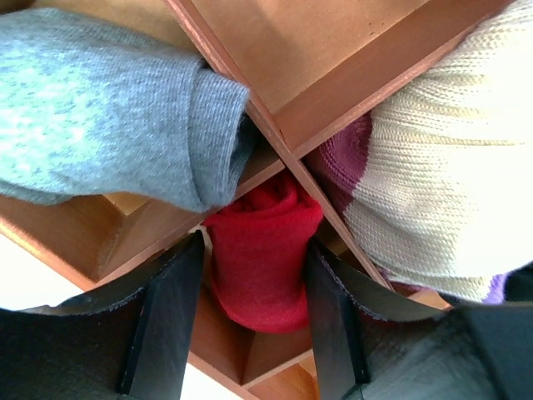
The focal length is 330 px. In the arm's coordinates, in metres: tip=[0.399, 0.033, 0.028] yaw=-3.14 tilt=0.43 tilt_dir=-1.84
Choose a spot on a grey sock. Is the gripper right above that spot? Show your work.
Grey sock: pixel (108, 108)
Spot straight below the gripper: (252, 240)
Offset right in the picture ~ -0.043 m
Offset up in the picture ~ 0.064 m
Picture right, in the arm's axes = (cos(yaw), sin(yaw)) = (cos(-3.14), sin(-3.14)) = (-1.000, -0.002)
Picture up, in the arm's axes = (-sin(yaw), cos(yaw)) = (0.002, -1.000)
Move = offset right * picture right + offset up * picture up = -0.043 * (-1.000, -0.002) + 0.064 * (0.002, -1.000) = (0.043, -0.064) m
Goal = tip + move = (0.399, 0.033) + (0.043, -0.064) = (0.442, -0.031) m
Length of the move = sqrt(0.043**2 + (-0.064)**2) = 0.077 m
Lined up (within 0.02 m)? 0.077 >= 0.02, so no
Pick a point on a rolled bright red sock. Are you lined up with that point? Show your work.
Rolled bright red sock: pixel (262, 258)
Spot straight below the gripper: (252, 240)
Offset right in the picture ~ 0.002 m
Offset up in the picture ~ 0.008 m (measured parallel to the ground, though from here the point appears below the landing spot)
Picture right, in the arm's axes = (cos(yaw), sin(yaw)) = (cos(-3.14), sin(-3.14)) = (-1.000, -0.002)
Picture up, in the arm's axes = (-sin(yaw), cos(yaw)) = (0.002, -1.000)
Move = offset right * picture right + offset up * picture up = 0.002 * (-1.000, -0.002) + 0.008 * (0.002, -1.000) = (-0.002, -0.008) m
Goal = tip + move = (0.399, 0.033) + (-0.002, -0.008) = (0.397, 0.025) m
Length of the move = sqrt((-0.002)**2 + (-0.008)**2) = 0.008 m
Lined up (within 0.02 m)? 0.008 < 0.02, so yes
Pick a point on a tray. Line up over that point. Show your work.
Tray: pixel (333, 108)
Spot straight below the gripper: (252, 240)
Offset right in the picture ~ 0.028 m
Offset up in the picture ~ 0.061 m
Picture right, in the arm's axes = (cos(yaw), sin(yaw)) = (cos(-3.14), sin(-3.14)) = (-1.000, -0.002)
Picture up, in the arm's axes = (-sin(yaw), cos(yaw)) = (0.002, -1.000)
Move = offset right * picture right + offset up * picture up = 0.028 * (-1.000, -0.002) + 0.061 * (0.002, -1.000) = (-0.028, -0.061) m
Goal = tip + move = (0.399, 0.033) + (-0.028, -0.061) = (0.371, -0.028) m
Length of the move = sqrt((-0.028)**2 + (-0.061)**2) = 0.067 m
Lined up before the move (within 0.02 m)? 0.067 >= 0.02, so no
